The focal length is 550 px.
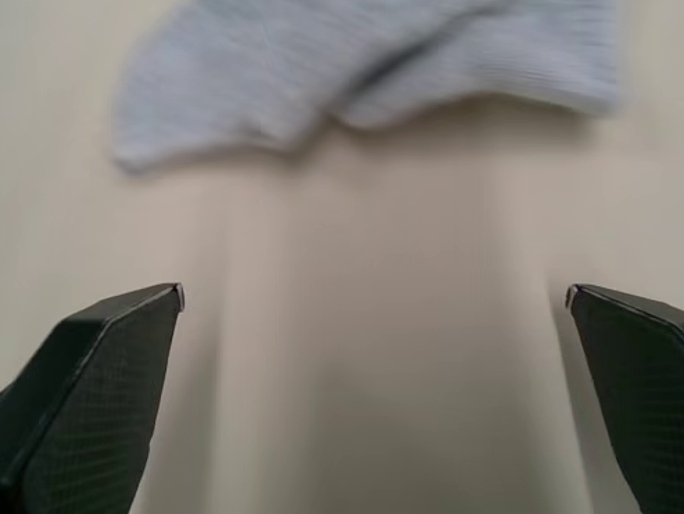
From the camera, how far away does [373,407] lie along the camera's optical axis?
0.366 ft

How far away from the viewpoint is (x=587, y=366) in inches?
4.12

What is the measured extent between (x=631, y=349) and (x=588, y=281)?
0.111 feet

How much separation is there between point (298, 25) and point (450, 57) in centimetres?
4.6

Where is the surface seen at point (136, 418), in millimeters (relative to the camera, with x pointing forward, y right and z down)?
(82, -31, 24)

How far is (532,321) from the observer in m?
0.111

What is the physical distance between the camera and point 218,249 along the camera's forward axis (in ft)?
0.457

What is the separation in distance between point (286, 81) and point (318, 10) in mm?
24

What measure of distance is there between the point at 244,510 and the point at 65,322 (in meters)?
0.058

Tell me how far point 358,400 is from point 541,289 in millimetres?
45

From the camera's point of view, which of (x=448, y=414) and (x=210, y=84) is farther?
(x=210, y=84)

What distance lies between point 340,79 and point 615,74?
0.206ft

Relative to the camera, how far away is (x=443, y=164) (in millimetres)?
127

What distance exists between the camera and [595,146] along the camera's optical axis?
4.68 inches

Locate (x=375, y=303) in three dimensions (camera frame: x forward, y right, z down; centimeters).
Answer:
(12.1, 0.7, 1.0)

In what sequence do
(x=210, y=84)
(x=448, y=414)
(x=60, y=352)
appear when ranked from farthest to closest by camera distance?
(x=210, y=84)
(x=448, y=414)
(x=60, y=352)

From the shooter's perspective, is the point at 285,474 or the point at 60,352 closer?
the point at 60,352

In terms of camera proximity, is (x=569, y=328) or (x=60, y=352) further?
(x=569, y=328)

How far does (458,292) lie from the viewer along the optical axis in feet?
0.382

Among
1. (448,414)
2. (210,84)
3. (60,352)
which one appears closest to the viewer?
(60,352)

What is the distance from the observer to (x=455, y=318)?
4.51 inches

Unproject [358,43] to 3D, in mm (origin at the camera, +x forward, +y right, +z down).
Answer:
(135, 4, -54)

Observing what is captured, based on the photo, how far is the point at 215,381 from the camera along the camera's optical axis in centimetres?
12.5
